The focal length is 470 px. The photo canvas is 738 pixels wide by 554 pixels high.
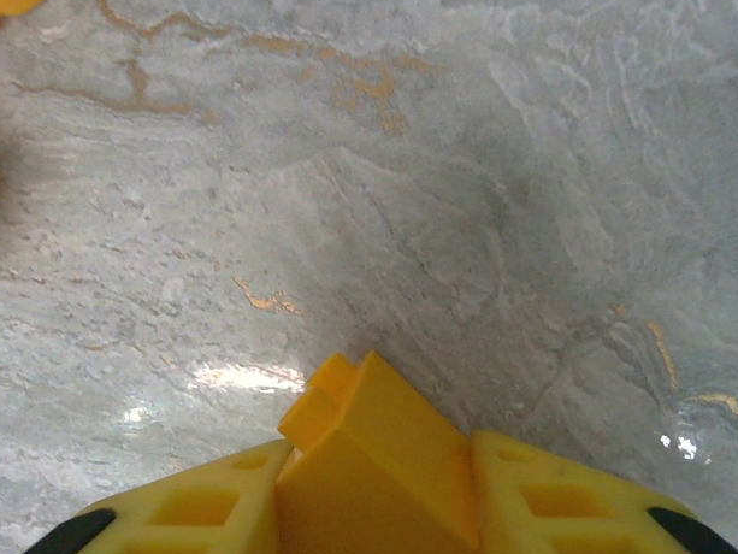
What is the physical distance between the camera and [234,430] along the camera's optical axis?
111 millimetres

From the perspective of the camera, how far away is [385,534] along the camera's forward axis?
7.3 centimetres

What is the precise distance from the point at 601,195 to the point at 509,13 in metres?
0.04

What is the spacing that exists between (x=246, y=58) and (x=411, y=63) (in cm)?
3.2

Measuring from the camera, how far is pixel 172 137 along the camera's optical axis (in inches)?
3.88

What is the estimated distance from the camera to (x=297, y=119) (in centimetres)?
9.2

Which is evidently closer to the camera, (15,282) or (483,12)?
(483,12)

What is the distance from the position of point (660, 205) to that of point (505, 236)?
1.06 inches

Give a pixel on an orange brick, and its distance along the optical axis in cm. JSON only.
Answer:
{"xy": [375, 461], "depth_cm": 7.1}

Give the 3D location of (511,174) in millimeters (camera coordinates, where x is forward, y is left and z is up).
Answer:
(85, -26, 19)

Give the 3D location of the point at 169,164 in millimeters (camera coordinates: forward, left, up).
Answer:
(100, 42, 24)

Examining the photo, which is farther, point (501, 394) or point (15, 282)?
point (15, 282)

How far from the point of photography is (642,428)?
0.09 metres

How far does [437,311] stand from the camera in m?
0.09

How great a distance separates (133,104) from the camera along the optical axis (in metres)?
0.10

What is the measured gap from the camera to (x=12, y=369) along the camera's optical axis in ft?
0.40

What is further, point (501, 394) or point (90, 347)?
point (90, 347)

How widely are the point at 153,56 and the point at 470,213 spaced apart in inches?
2.80
